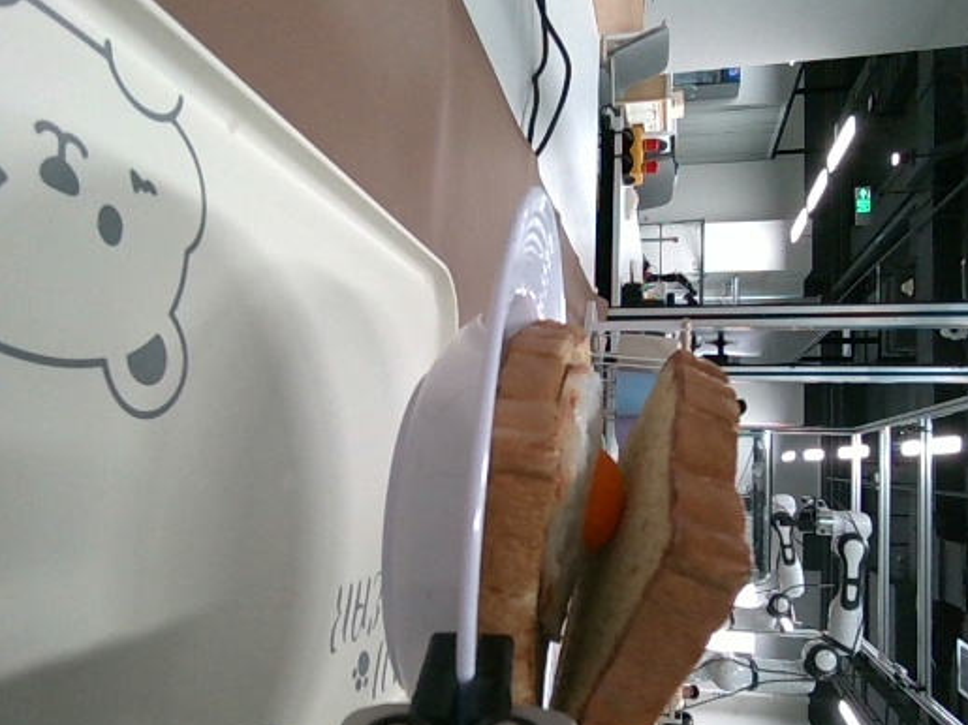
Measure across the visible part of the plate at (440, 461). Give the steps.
True size ≈ 13.0 cm
Opposite edges: (402, 684), (530, 190)
Size in the image = √((530 − 402)² + (684 − 190)²) = 510 px
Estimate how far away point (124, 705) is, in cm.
20.1
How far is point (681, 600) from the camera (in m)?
0.15
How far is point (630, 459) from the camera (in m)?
0.20
